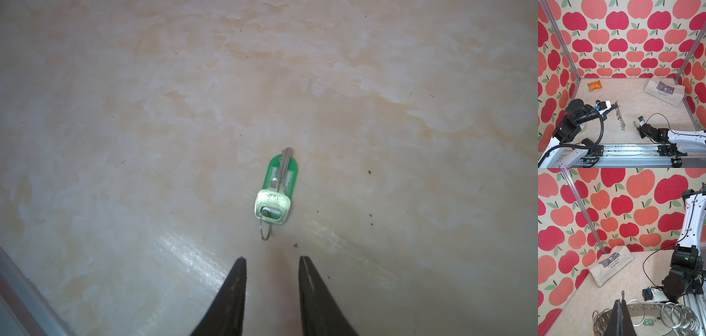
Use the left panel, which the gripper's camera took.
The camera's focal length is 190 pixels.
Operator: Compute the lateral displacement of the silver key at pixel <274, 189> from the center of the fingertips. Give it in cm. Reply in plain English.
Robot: Roughly 0.4 centimeters to the right for the silver key at pixel <274, 189>.
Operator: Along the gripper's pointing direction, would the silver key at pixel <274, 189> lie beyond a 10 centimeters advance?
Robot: No
